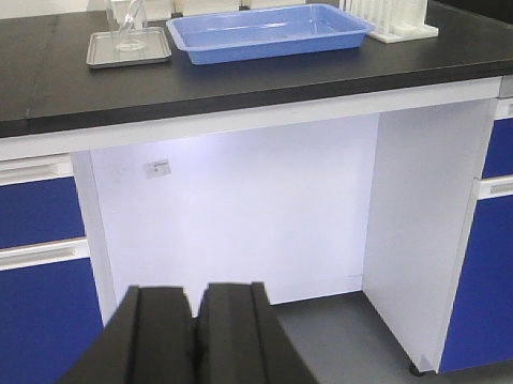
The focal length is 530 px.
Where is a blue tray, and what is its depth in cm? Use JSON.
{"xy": [220, 32], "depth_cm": 103.5}
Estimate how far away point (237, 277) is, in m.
1.370
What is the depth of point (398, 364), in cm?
124.6
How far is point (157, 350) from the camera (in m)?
0.094
